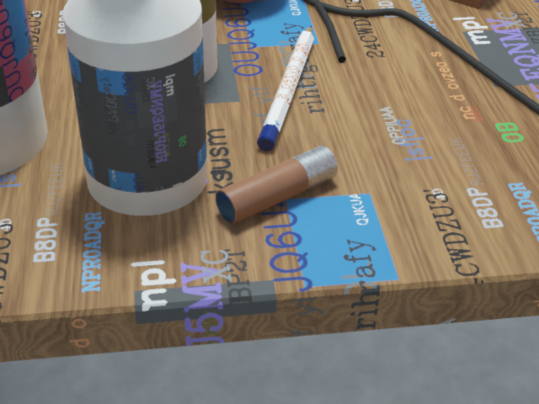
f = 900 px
Estimate how far the spot at column 195, row 24 lies from the pencil at column 285, row 92 in the physical scene. Report lengths in cm. Roughly 12.7 cm
What is the distance between the camera and the pencil at column 285, row 92, in cm? Roughly 52.7 cm
Say whether the battery at column 275, row 184 is located less than 96 cm from the camera that shot this. (Y/N) Y
